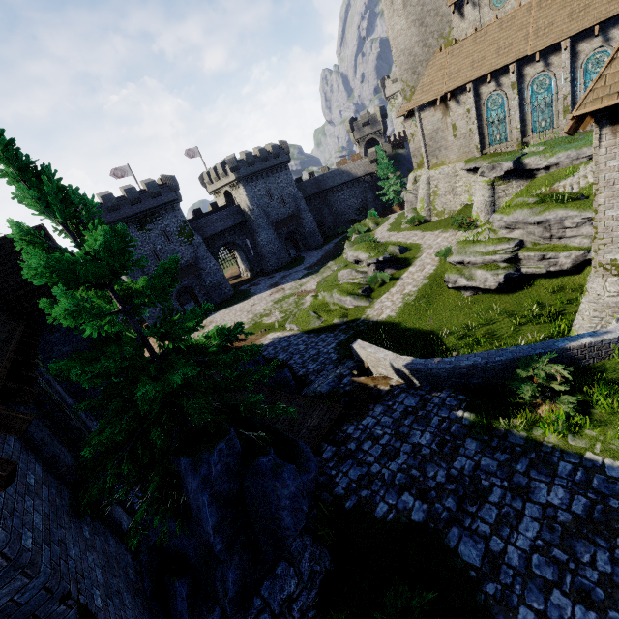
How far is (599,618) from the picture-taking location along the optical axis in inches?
190

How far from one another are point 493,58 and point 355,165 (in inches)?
1218

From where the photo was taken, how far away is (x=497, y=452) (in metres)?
7.21

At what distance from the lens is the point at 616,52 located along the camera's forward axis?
821 centimetres

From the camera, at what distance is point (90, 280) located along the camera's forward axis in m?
6.46

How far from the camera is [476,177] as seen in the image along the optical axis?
26203 mm

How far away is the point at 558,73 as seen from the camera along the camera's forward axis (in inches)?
839

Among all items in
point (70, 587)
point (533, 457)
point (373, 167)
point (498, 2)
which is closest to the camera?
point (70, 587)

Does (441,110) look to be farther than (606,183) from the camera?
Yes

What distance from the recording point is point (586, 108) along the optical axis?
8.63 m

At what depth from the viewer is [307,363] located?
17.2 metres

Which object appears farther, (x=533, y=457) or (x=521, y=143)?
(x=521, y=143)

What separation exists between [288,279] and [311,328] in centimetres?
2104

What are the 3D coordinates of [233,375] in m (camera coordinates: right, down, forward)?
(-2.23, 1.95, 9.11)

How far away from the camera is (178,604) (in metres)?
5.71

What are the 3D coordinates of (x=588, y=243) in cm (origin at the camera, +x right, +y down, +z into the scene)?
(1250, -297, 1386)

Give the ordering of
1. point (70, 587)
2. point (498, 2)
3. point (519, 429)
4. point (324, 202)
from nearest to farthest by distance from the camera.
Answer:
1. point (70, 587)
2. point (519, 429)
3. point (498, 2)
4. point (324, 202)

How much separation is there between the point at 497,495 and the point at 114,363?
26.8 feet

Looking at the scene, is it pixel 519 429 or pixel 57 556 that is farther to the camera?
pixel 519 429

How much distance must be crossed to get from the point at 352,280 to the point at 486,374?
15.9m

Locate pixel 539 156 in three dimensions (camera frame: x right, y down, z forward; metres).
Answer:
(15.21, -10.15, 20.50)

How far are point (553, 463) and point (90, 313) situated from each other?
9.92m

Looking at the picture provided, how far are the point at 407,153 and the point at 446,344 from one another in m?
50.9
